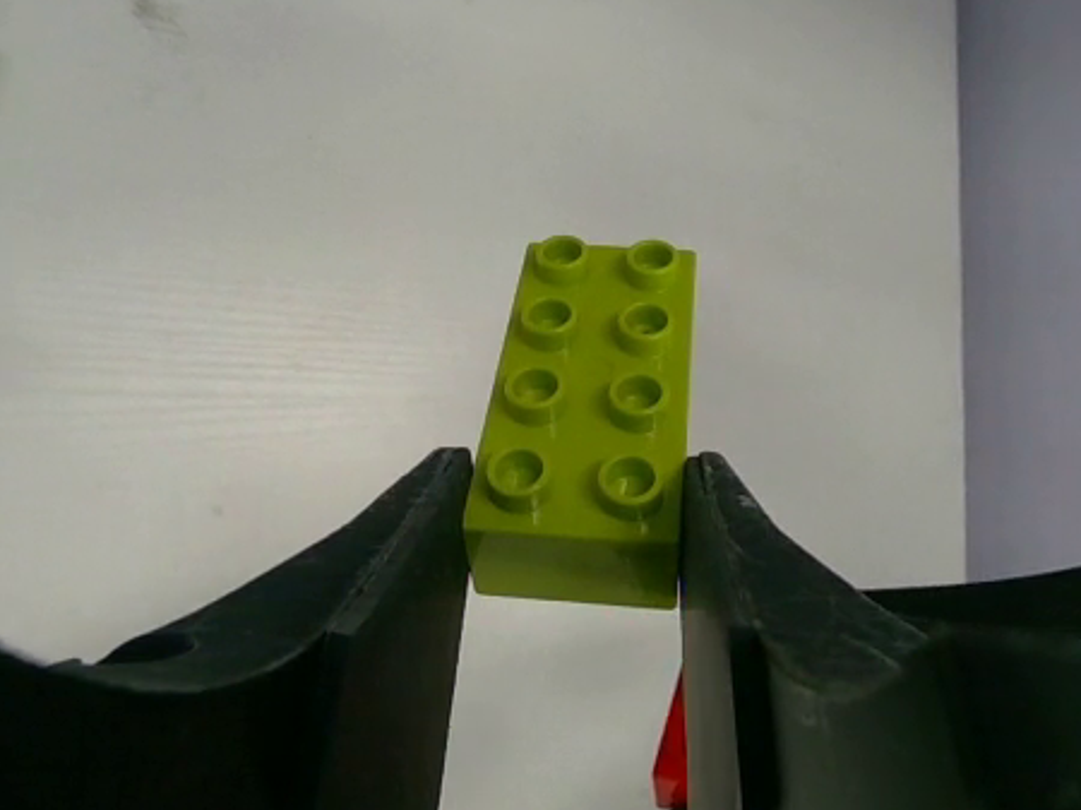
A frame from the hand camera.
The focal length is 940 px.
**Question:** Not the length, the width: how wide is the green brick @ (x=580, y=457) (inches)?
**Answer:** 1.2 in

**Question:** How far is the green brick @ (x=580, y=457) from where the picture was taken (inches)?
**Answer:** 5.3 in

